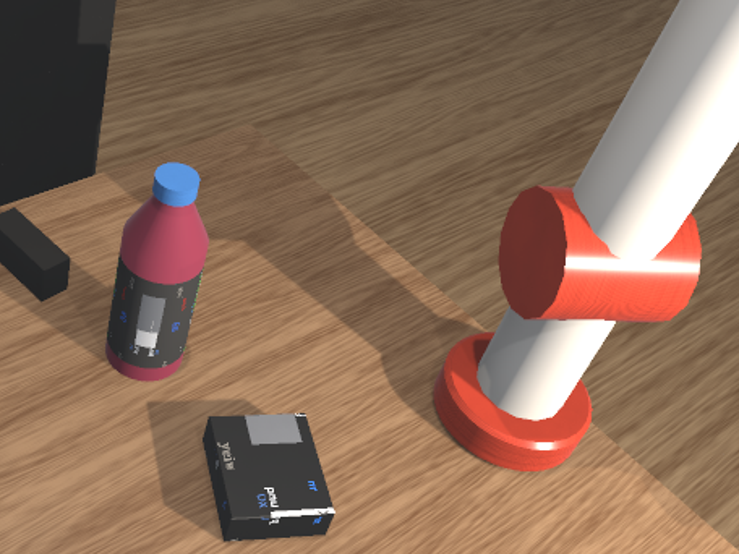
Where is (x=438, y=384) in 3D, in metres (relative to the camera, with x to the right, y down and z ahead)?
(0.053, 0.085, 0.833)

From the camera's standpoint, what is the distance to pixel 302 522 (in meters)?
0.699

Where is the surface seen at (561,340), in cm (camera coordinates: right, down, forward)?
(13.2, 4.5, 74.9)

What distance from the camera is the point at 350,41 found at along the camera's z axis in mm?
2536

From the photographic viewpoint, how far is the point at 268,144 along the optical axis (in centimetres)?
103.1

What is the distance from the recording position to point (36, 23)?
1.096 metres

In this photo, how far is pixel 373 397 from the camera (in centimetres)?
82.5

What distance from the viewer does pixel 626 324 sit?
2030mm

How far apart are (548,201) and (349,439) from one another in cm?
23.1

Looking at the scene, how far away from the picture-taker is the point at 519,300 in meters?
0.736

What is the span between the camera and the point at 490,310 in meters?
1.954

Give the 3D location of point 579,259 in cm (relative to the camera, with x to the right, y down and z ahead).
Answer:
(13.2, -1.1, 68.7)

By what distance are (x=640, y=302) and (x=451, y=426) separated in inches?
7.07

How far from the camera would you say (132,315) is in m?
0.727
